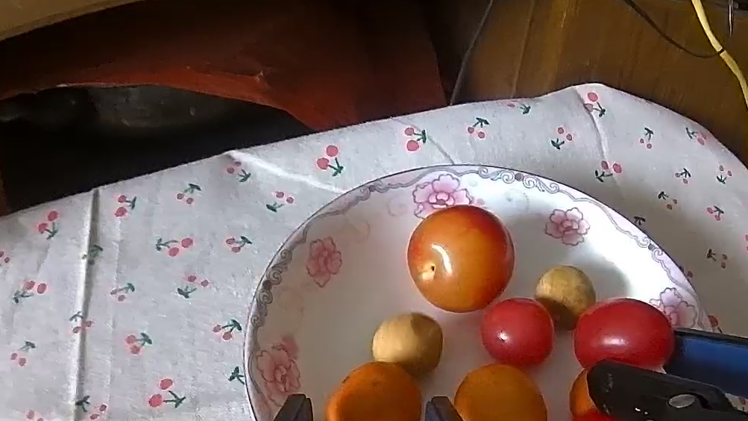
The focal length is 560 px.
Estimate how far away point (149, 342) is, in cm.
22.7
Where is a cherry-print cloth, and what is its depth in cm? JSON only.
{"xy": [81, 320], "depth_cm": 23.1}
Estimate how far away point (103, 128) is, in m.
0.333
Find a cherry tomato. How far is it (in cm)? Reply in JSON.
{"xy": [628, 331], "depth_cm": 16.4}
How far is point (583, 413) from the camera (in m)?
0.183
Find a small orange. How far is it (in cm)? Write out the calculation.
Location: (495, 395)
Edges: (455, 395), (544, 402)
Size in pixels = √((544 - 455)² + (402 - 395)²) = 89 px
Actual size ≈ 3.1 cm
Distance from the camera = focal length × actual size / size in pixels = 560 × 3.1 / 89 = 19.5 cm
